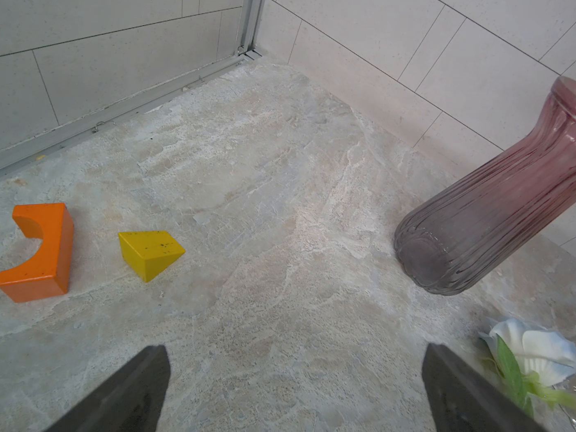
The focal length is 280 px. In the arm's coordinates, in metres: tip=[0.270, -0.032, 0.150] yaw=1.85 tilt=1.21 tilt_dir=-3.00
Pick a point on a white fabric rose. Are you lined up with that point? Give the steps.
White fabric rose: pixel (544, 354)
Going straight down, the gripper lands at: (225, 404)
Error right in the image ≈ 0.305 m
Error up in the image ≈ 0.046 m
Image right, in the arm's axes = (cos(yaw), sin(yaw)) = (cos(1.85), sin(1.85)) = (-0.276, 0.961)
Image up, in the arm's axes = (-sin(yaw), cos(yaw)) = (-0.961, -0.276)
Move = error right · image right + error up · image up = 0.305 · (-0.276, 0.961) + 0.046 · (-0.961, -0.276) = (-0.128, 0.280) m
Target = tip + move = (0.270, -0.032) + (-0.128, 0.280) = (0.142, 0.248) m
Distance to move = √((-0.128)² + 0.280²) = 0.308 m
Lined up (within 0.02 m)? 0.308 ≥ 0.02, so no
